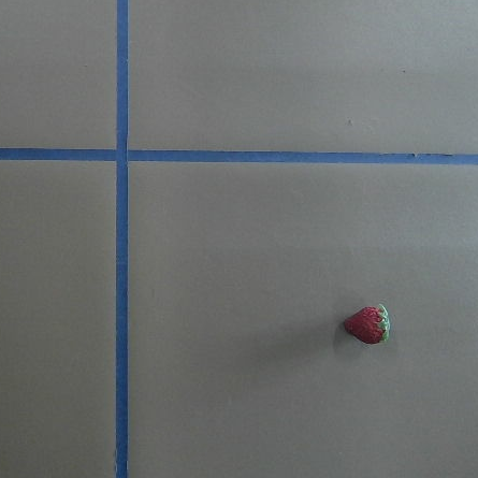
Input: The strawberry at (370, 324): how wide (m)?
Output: 0.037
